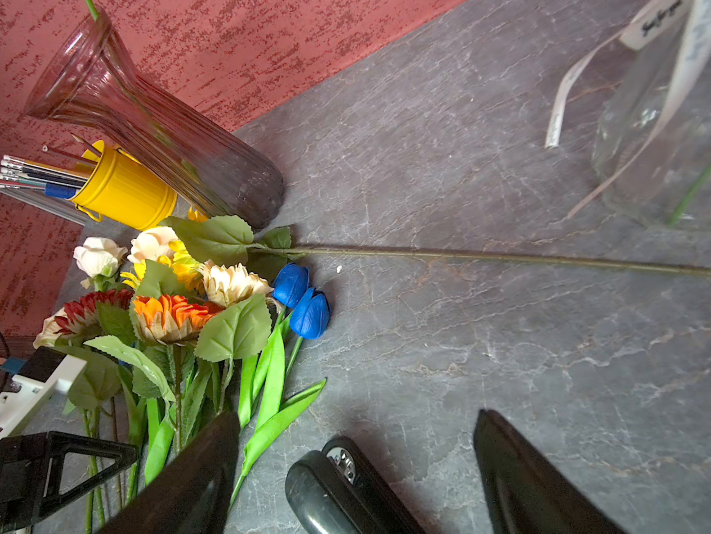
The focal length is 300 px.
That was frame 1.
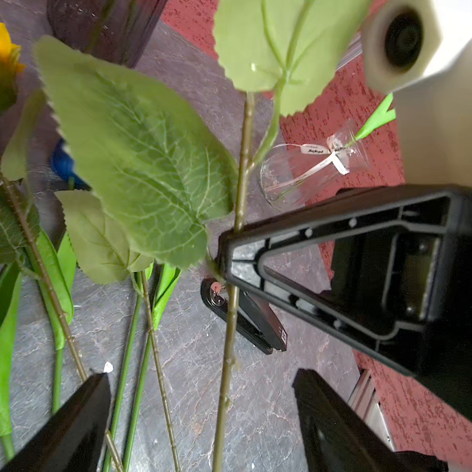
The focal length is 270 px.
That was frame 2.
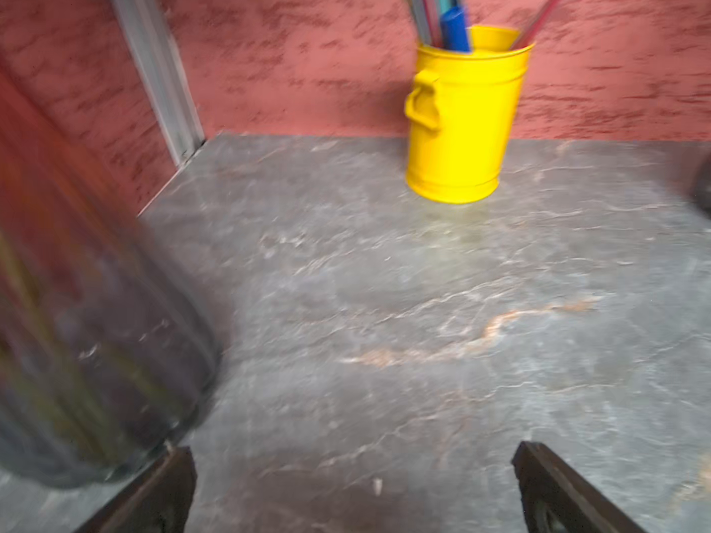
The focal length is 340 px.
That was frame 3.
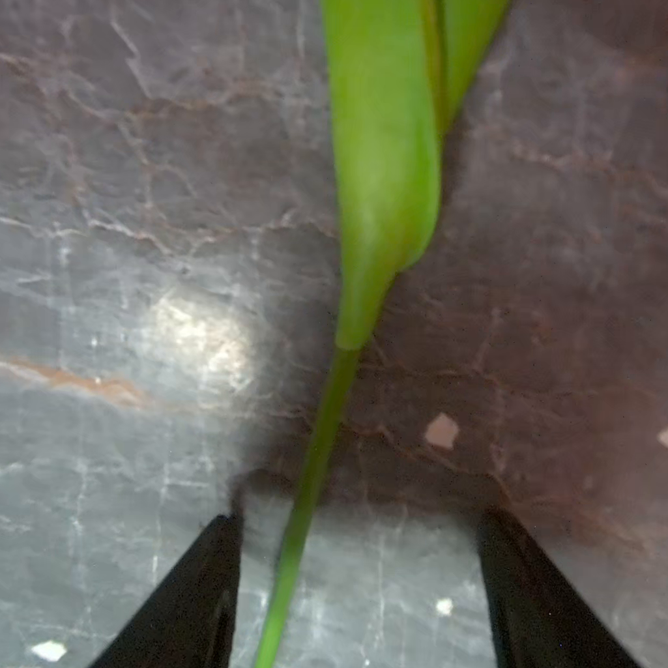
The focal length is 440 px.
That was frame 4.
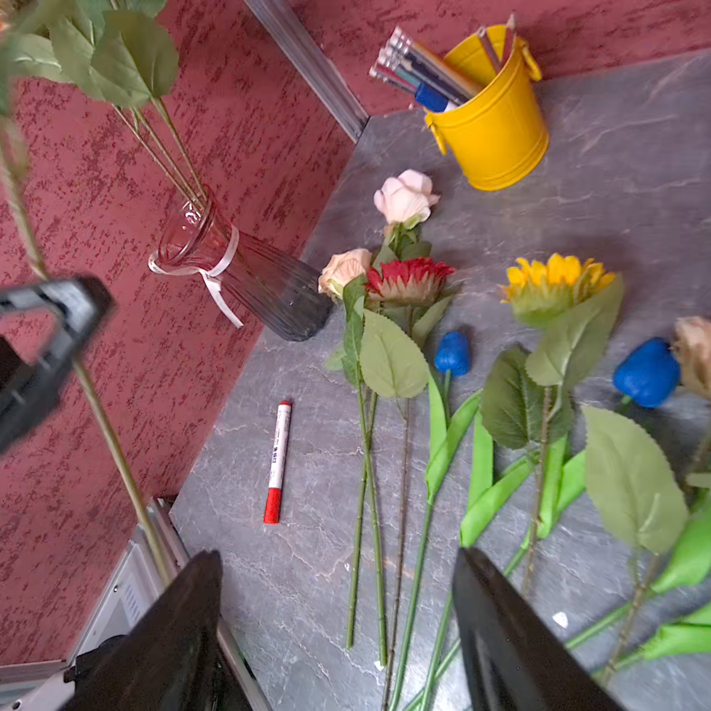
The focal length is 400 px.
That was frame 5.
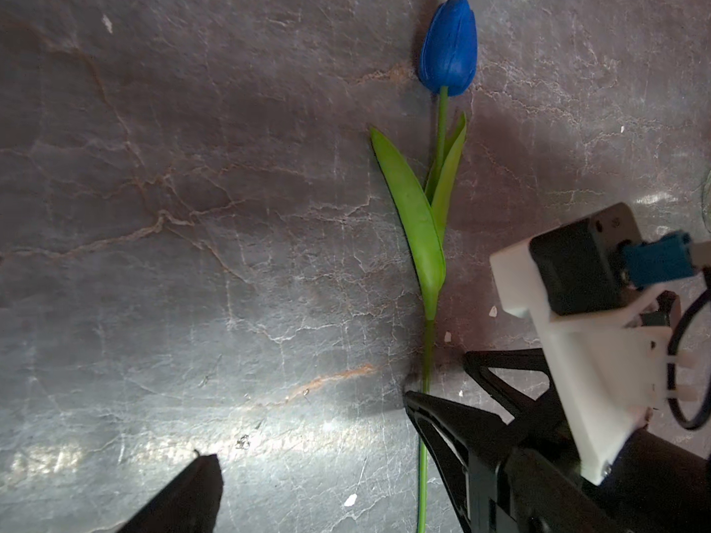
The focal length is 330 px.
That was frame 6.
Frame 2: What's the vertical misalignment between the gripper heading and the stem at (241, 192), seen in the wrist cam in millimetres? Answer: 53 mm up.
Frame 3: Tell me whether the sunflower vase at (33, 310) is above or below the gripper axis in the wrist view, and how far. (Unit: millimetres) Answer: 25 mm up.
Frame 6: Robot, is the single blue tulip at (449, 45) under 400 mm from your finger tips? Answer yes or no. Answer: Yes.
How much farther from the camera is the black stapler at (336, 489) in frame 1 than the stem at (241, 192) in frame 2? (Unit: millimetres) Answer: 79 mm.
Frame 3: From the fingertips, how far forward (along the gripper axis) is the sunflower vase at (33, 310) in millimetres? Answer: About 33 mm.
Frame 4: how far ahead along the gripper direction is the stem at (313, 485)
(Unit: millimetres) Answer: About 5 mm.
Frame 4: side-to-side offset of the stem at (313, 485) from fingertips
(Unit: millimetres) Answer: 10 mm left.
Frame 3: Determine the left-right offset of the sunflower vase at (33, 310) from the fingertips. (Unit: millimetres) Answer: 108 mm left.
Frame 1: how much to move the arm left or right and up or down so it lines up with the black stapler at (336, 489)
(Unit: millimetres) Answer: 10 mm left, 116 mm down.
